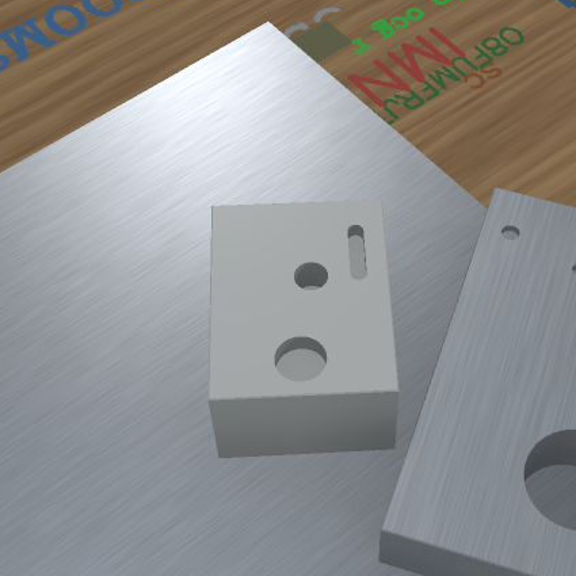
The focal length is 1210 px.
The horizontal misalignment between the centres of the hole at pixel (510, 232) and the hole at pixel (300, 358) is 107 mm.
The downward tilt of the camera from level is 55°.
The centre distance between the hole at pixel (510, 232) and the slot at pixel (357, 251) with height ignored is 65 mm.
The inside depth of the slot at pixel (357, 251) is 7 mm.
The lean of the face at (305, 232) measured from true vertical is 90°.
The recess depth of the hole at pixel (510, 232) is 4 mm.
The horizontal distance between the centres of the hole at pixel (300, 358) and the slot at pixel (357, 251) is 51 mm.
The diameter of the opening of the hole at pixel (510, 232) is 7 mm.
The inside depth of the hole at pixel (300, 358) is 8 mm.
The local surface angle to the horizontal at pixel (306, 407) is 90°.
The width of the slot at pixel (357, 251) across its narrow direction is 6 mm.
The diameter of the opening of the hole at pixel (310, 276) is 13 mm.
